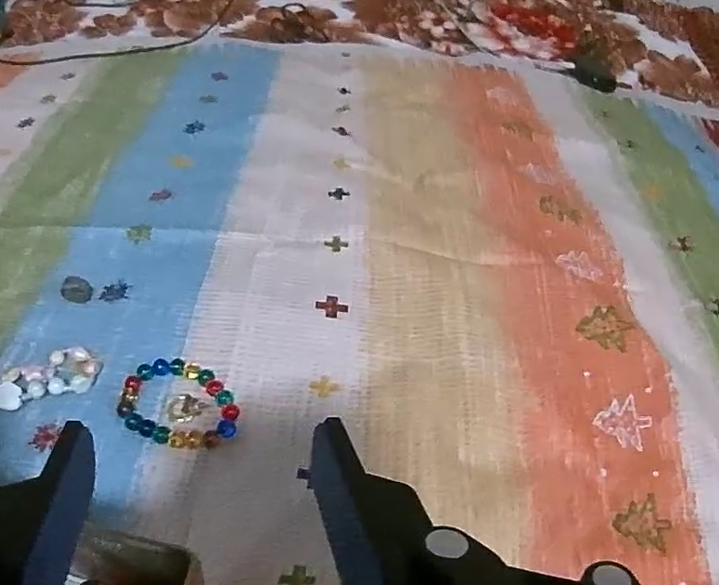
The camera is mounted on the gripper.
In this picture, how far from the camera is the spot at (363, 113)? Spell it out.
Fifty-six centimetres.
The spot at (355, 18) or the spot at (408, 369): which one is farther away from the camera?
The spot at (355, 18).
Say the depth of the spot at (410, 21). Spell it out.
Seventy-seven centimetres.
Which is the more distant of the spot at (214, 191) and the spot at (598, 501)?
The spot at (214, 191).
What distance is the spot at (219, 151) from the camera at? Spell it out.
Forty-nine centimetres.
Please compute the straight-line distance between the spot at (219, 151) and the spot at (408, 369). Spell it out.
Twenty-eight centimetres.
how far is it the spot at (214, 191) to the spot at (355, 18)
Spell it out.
Forty-seven centimetres.
